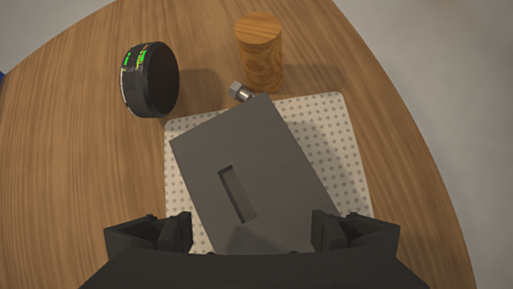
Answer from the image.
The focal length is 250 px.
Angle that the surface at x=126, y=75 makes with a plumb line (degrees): 64
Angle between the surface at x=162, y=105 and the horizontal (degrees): 90
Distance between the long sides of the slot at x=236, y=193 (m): 0.013
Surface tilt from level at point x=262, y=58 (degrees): 90
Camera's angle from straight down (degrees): 20
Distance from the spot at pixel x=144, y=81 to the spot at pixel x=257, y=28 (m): 0.117
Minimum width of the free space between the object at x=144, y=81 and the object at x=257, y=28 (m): 0.083
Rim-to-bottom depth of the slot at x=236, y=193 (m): 0.004
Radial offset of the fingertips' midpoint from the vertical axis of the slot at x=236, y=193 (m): 0.031
